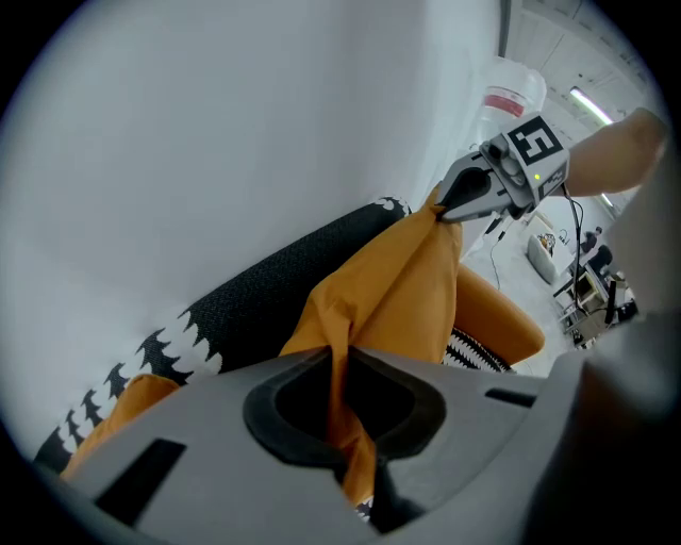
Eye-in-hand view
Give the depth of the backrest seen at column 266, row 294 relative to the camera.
6.9 in.

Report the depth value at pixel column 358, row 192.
11.0 in.

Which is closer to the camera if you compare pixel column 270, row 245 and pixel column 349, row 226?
Pixel column 270, row 245.

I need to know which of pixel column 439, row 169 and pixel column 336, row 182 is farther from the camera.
Pixel column 439, row 169.

